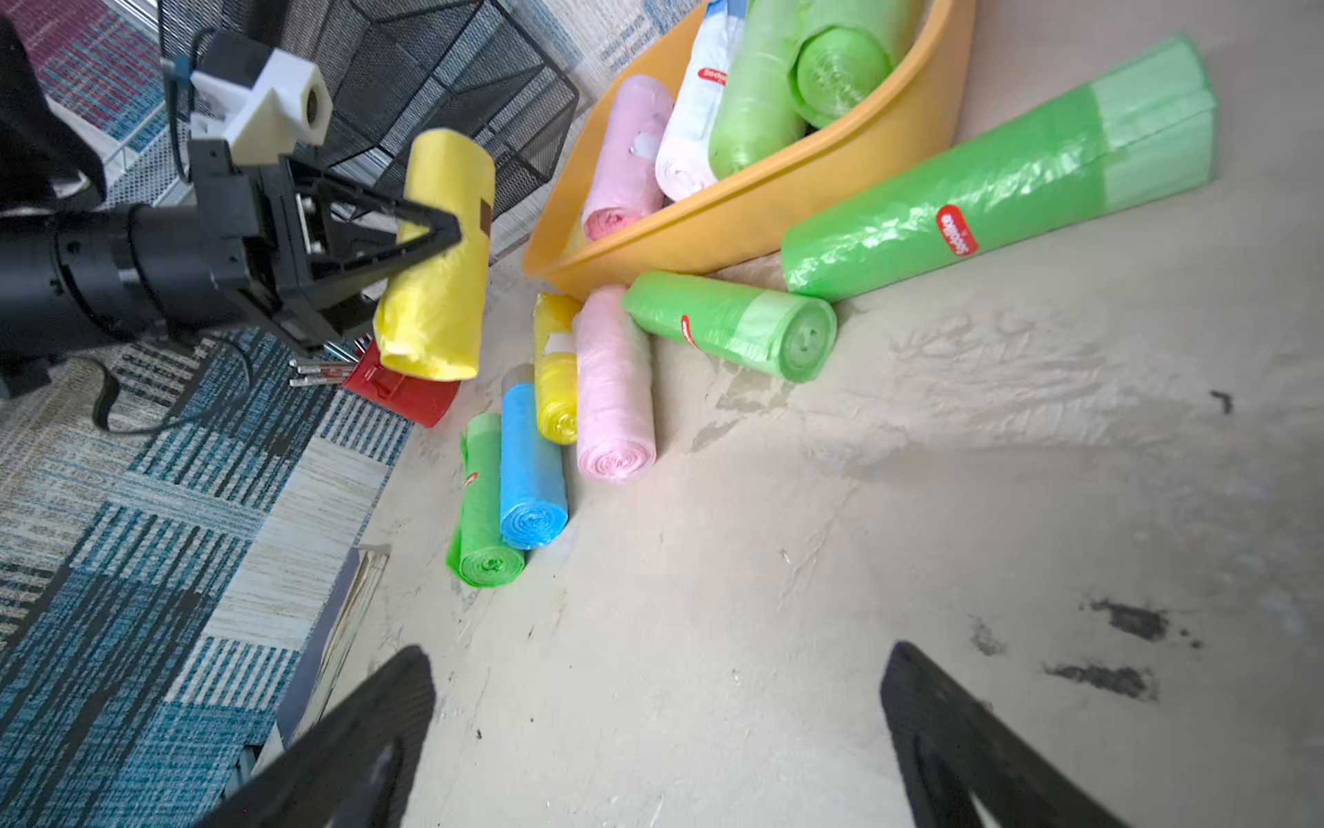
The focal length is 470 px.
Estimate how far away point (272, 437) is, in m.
0.643
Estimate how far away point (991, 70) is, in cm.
25.3
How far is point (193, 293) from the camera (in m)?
0.221
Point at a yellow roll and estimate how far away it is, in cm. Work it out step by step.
Location: (434, 287)
Opposite edges: (422, 378), (448, 129)
Apparent size = √((448 - 422)² + (378 - 129)²) = 250 px
Physical size ≈ 13.9 cm
Depth = focal length × physical size / apparent size = 470 × 13.9 / 250 = 26.1 cm
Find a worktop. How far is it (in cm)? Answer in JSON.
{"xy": [789, 538], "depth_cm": 22.0}
